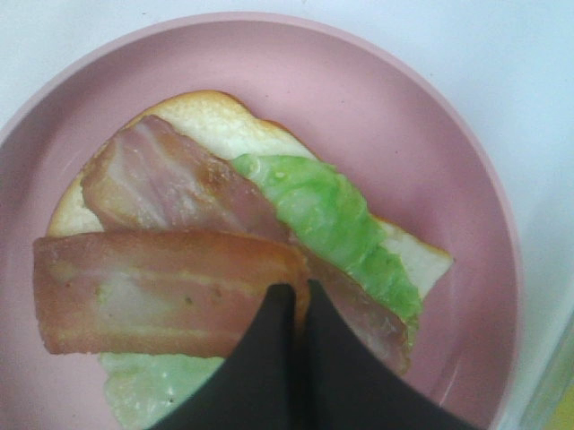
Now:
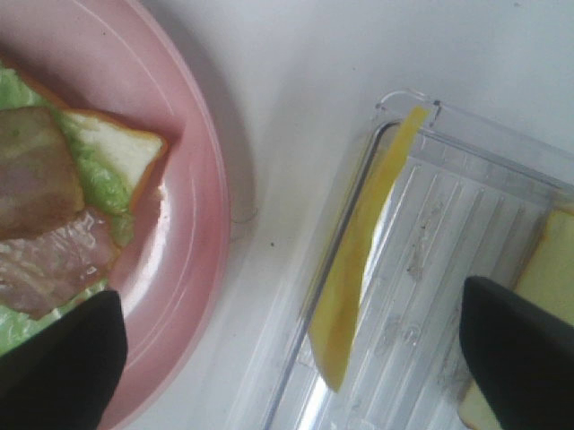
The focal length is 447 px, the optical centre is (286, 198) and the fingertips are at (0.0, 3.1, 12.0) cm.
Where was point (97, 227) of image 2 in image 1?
[393, 337]
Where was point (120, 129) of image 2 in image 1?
[419, 242]
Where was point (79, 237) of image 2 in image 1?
[375, 344]
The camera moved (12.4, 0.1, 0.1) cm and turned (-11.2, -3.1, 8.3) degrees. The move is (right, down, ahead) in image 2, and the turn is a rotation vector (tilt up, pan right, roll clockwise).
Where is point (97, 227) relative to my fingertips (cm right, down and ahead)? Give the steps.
Same point in image 1: (393, 337)
Lens distortion: small
With the camera's turn undone = (393, 337) rotated by (11.2, 3.1, -8.3) degrees = (427, 229)
Parallax in x = 427 - 97 = 330 px
Pixels from centre = 427 - 286 = 141 px
Depth = (focal length · move right - pixels from centre · move ahead) / parallax = (447 · 12.4 - 141 · 0.1) / 330 = (5542.8 - 14.1) / 330 = 5528.7 / 330 = 16.8 cm
Right of the camera = (x - centre x) · depth / focal length = (97 - 286) · 16.8 / 447 = -7.1 cm
Down from the camera = (y - centre y) · depth / focal length = (227 - 198) · 16.8 / 447 = 1.1 cm
Offset = (right, down, depth) - fingertips = (-7.1, 1.1, 16.8) - (0.0, 3.1, 12.0) = (-7.1, -2.0, 4.8) cm
Between the fingers? no
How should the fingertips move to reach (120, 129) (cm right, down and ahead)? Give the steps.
Same point in image 1: (419, 242)
Lens distortion: small
With the camera's turn undone = (419, 242) rotated by (11.2, 3.1, -8.3) degrees = (445, 133)
Parallax in x = 445 - 120 = 325 px
Pixels from centre = 445 - 286 = 159 px
Depth = (focal length · move right - pixels from centre · move ahead) / parallax = (447 · 12.4 - 159 · 0.1) / 325 = (5542.8 - 15.9) / 325 = 5526.9 / 325 = 17.0 cm
Right of the camera = (x - centre x) · depth / focal length = (120 - 286) · 17.0 / 447 = -6.3 cm
Down from the camera = (y - centre y) · depth / focal length = (129 - 198) · 17.0 / 447 = -2.6 cm
Offset = (right, down, depth) - fingertips = (-6.3, -2.6, 17.0) - (0.0, 3.1, 12.0) = (-6.3, -5.7, 5.0) cm
Between the fingers? no
